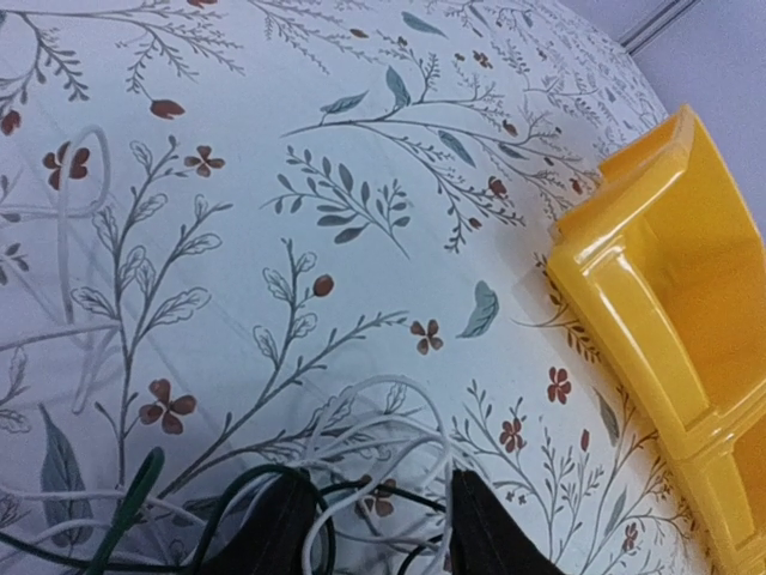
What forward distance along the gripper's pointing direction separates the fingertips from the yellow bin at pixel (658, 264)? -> 16.4 cm
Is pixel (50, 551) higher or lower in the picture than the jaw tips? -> lower
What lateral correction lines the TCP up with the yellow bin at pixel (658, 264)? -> 19.8 cm to the right
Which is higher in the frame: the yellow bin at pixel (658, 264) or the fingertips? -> the yellow bin at pixel (658, 264)
